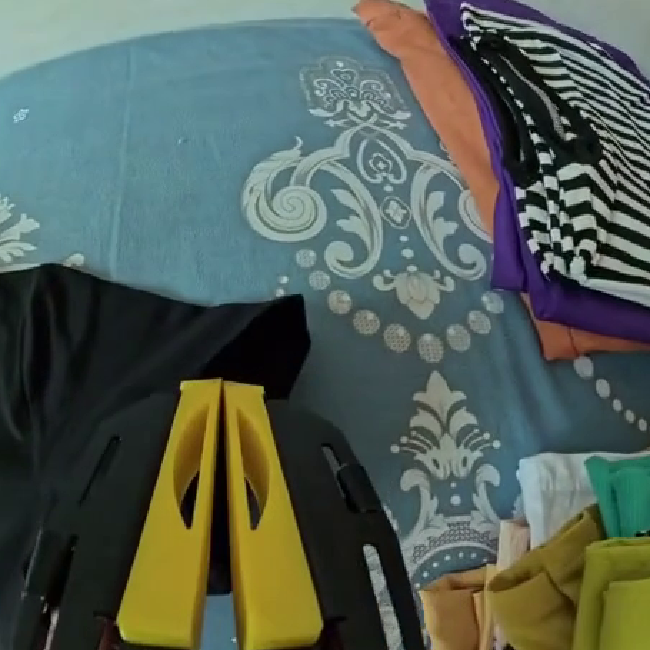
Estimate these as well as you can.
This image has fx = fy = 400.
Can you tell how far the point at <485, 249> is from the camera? 34.3 centimetres
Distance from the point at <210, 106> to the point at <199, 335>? 26.9 centimetres
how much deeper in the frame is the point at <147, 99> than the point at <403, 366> 10.5 centimetres
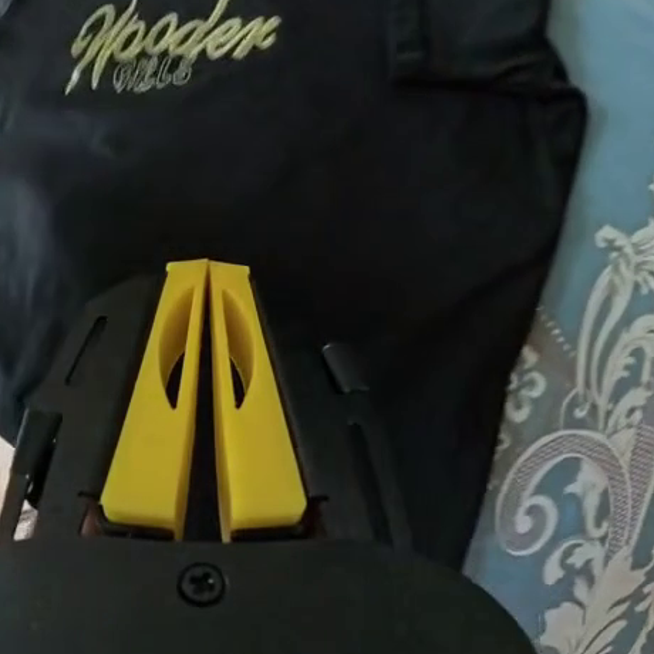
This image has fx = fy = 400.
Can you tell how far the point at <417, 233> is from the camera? 21.4 centimetres
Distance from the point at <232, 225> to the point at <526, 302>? 17.1 centimetres
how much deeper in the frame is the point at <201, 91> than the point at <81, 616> 20.3 centimetres
